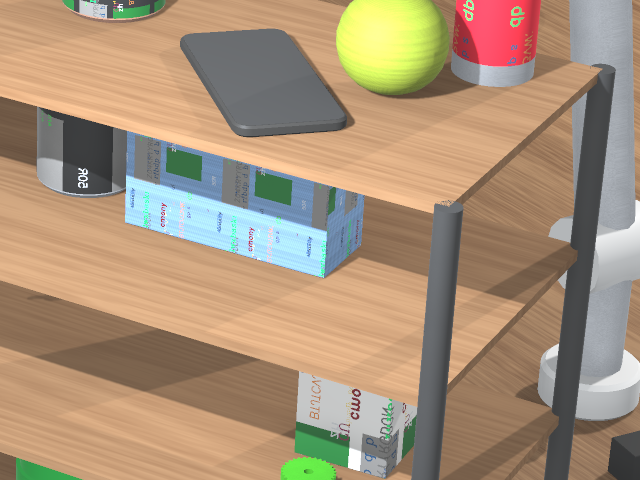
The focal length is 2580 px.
If I'm looking through this camera, how far away is the phone at <262, 83>? Answer in meters. A rough figure will do.
~1.7 meters

quick q: the surface at <206, 355> farther from cam than the surface at <275, 151>? Answer yes or no.
Yes

Depth to the surface at <610, 267>, please. Answer in meters. A rough figure will do.
~2.1 meters

Estimate, in the real 3D scene, the distance from the surface at <610, 267> to the phone at <262, 83>. Answer in meters. A rough figure will do.
~0.5 meters

What's the 3D distance the surface at <275, 151> to the surface at <206, 355>? Answer in meters. A rough figure will do.
~0.4 meters

